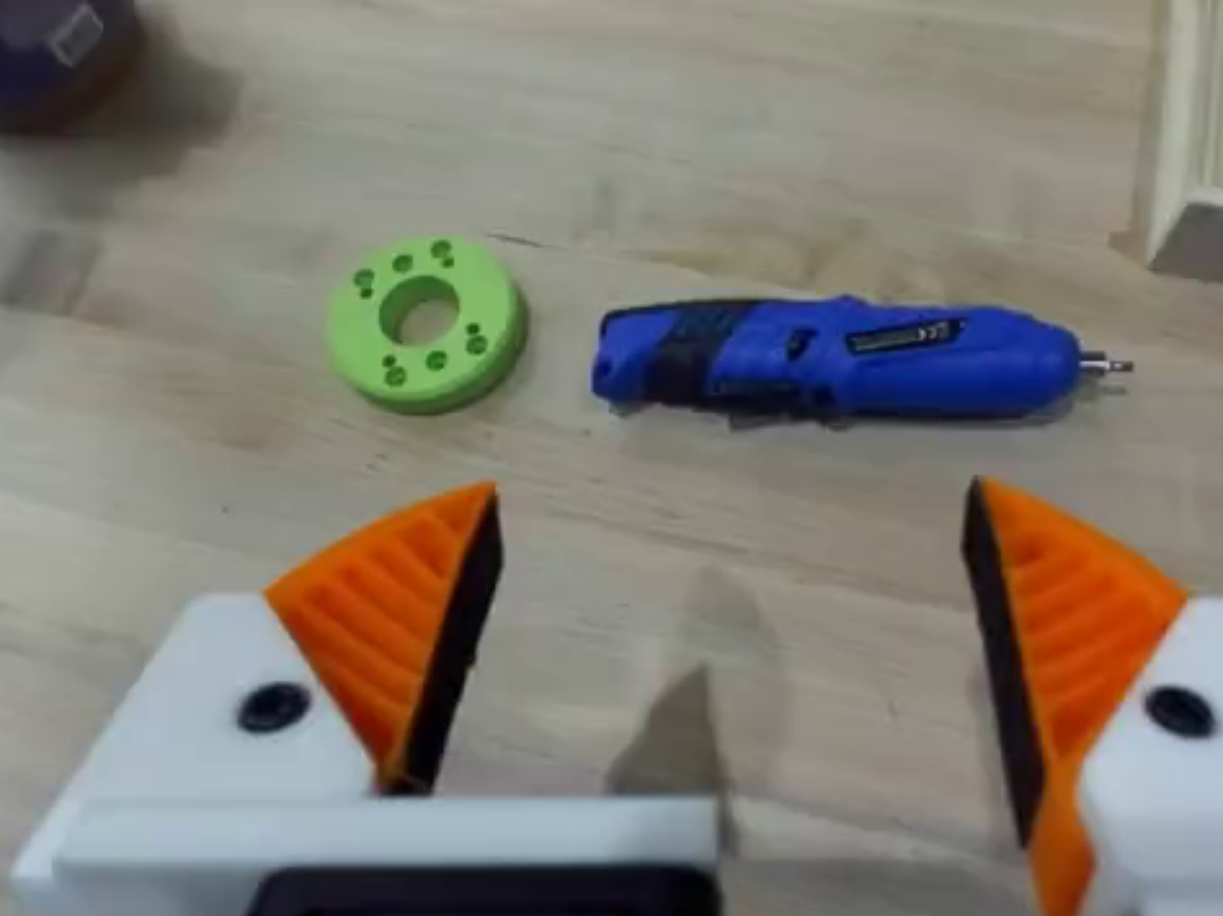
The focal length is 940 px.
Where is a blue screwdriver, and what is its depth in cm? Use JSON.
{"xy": [826, 359], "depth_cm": 38.8}
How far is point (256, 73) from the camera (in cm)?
53.0
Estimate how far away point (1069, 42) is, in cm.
49.7
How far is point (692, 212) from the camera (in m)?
0.47
